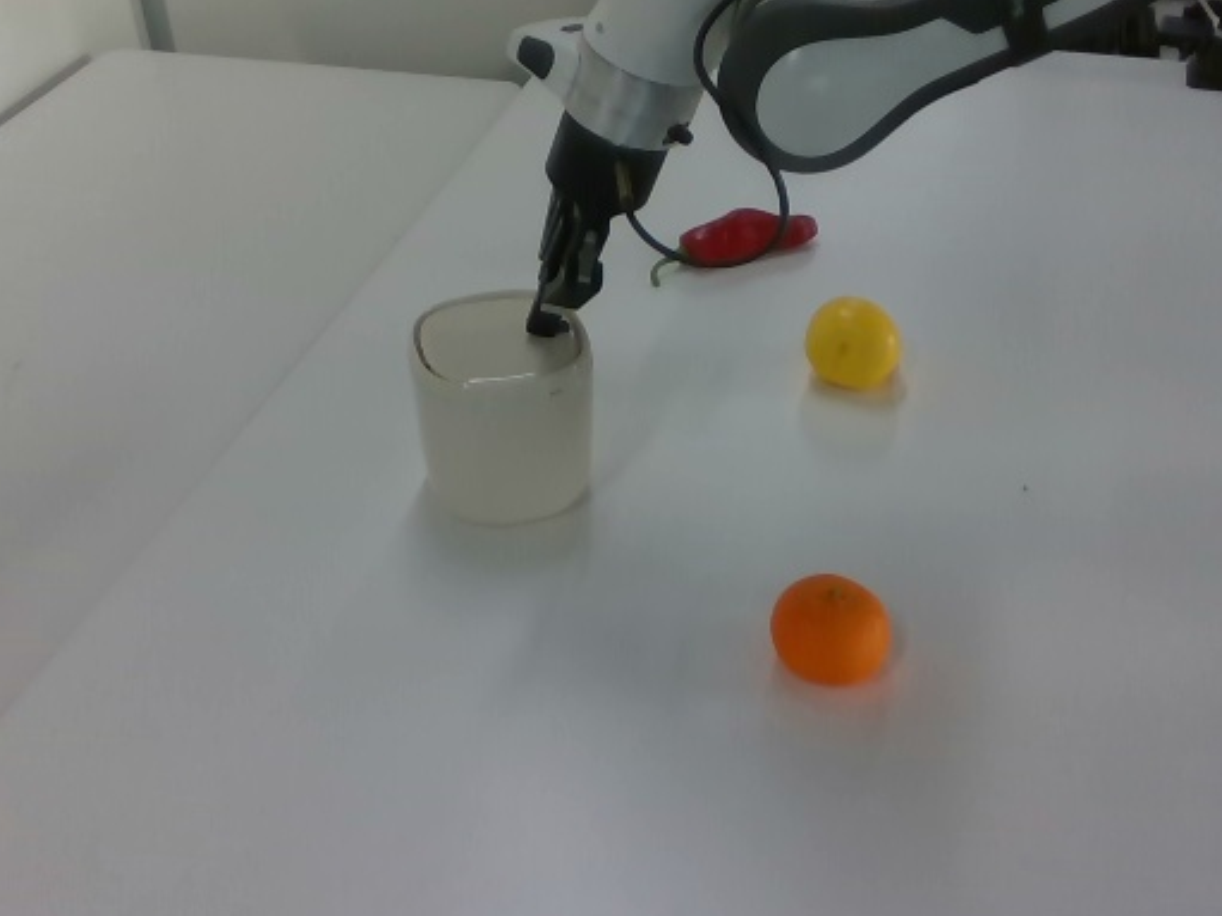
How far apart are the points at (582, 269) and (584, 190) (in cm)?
5.3
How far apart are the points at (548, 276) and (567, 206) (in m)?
0.05
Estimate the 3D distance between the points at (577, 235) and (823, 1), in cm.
23.8
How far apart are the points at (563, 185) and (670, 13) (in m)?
0.14
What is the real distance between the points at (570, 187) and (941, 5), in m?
0.27
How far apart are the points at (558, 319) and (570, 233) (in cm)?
8.2
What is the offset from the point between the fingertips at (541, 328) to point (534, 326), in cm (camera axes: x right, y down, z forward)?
-0.6, -0.1, -1.1
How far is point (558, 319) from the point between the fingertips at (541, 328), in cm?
2.6
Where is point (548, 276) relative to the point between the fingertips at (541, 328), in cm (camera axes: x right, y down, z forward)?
0.4, -3.4, -4.8
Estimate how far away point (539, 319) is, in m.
1.05
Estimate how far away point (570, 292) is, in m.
0.99
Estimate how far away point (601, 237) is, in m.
0.97
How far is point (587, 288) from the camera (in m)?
0.97
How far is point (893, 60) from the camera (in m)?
0.79
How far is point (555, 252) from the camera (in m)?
1.01
